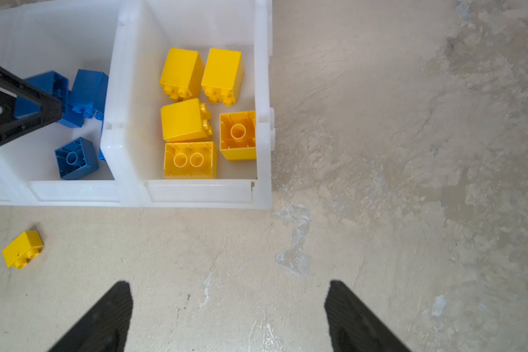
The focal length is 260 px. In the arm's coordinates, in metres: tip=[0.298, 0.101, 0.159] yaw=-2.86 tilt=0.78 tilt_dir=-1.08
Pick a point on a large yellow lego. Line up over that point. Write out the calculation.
Large yellow lego: pixel (237, 122)
Where the gripper would land: (259, 262)
Error right in the picture ≈ -0.012 m
Error up in the picture ≈ 0.111 m
Picture right, in the arm's axes = (cos(yaw), sin(yaw)) = (cos(-2.86), sin(-2.86)) = (-0.961, -0.278)
Picture up, in the arm's axes = (-sin(yaw), cos(yaw)) = (0.278, -0.961)
Move = error right * picture right + error up * picture up = -0.012 * (-0.961, -0.278) + 0.111 * (0.278, -0.961) = (0.042, -0.103) m
Target = tip + move = (0.298, 0.101) + (0.042, -0.103) = (0.340, -0.002) m
Distance to move = sqrt(0.042^2 + (-0.103)^2) = 0.111 m
Lined up before moving (within 0.02 m)? 0.111 >= 0.02, so no
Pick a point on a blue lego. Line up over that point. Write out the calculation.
Blue lego: pixel (76, 160)
Where the gripper would land: (259, 262)
Error right in the picture ≈ -0.182 m
Error up in the picture ≈ 0.093 m
Picture right, in the arm's axes = (cos(yaw), sin(yaw)) = (cos(-2.86), sin(-2.86)) = (-0.961, -0.278)
Picture up, in the arm's axes = (-sin(yaw), cos(yaw)) = (0.278, -0.961)
Move = error right * picture right + error up * picture up = -0.182 * (-0.961, -0.278) + 0.093 * (0.278, -0.961) = (0.201, -0.039) m
Target = tip + move = (0.298, 0.101) + (0.201, -0.039) = (0.499, 0.062) m
Distance to move = sqrt(0.201^2 + (-0.039)^2) = 0.205 m
Lined up before moving (within 0.02 m)? 0.205 >= 0.02, so no
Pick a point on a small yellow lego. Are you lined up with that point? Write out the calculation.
Small yellow lego: pixel (184, 116)
Where the gripper would land: (259, 262)
Error right in the picture ≈ -0.062 m
Error up in the picture ≈ 0.123 m
Picture right, in the arm's axes = (cos(yaw), sin(yaw)) = (cos(-2.86), sin(-2.86)) = (-0.961, -0.278)
Picture up, in the arm's axes = (-sin(yaw), cos(yaw)) = (0.278, -0.961)
Move = error right * picture right + error up * picture up = -0.062 * (-0.961, -0.278) + 0.123 * (0.278, -0.961) = (0.094, -0.101) m
Target = tip + move = (0.298, 0.101) + (0.094, -0.101) = (0.392, 0.000) m
Distance to move = sqrt(0.094^2 + (-0.101)^2) = 0.138 m
Lined up (within 0.02 m)? 0.138 >= 0.02, so no
